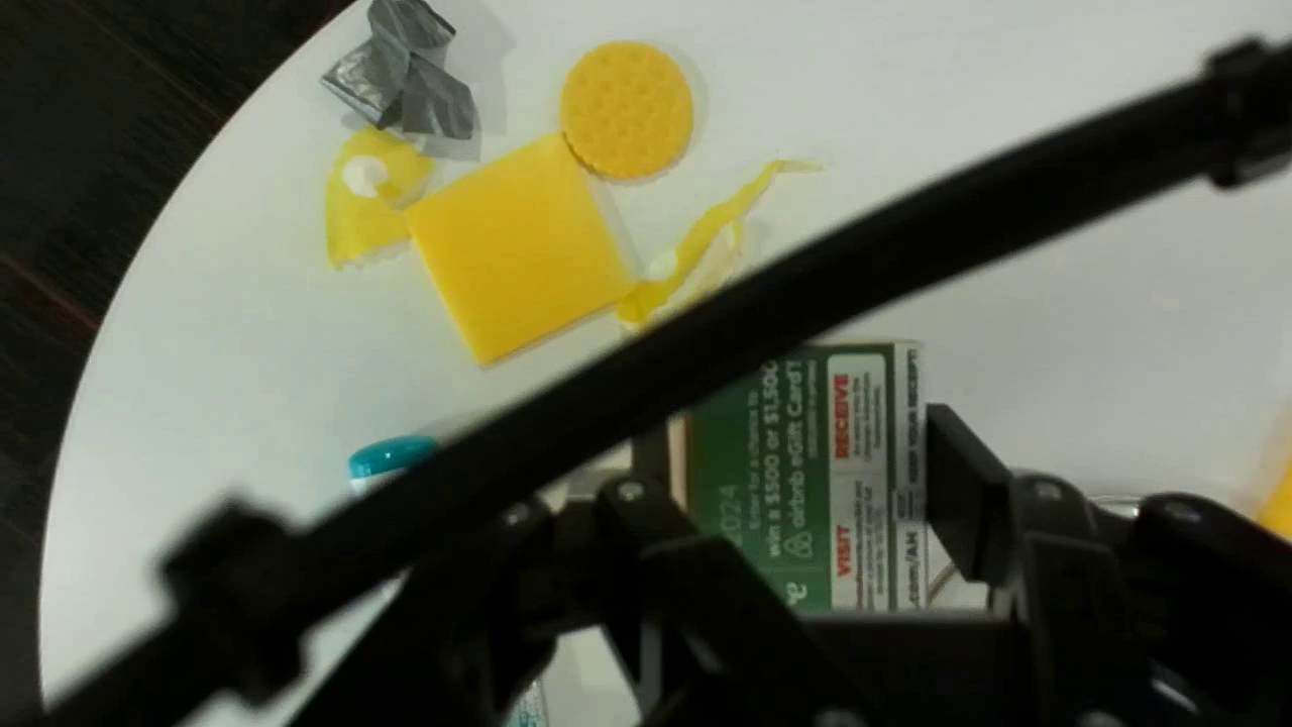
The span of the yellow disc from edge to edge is 47 millimeters.
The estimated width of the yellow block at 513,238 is 64 millimeters.
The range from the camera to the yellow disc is 264 millimeters.
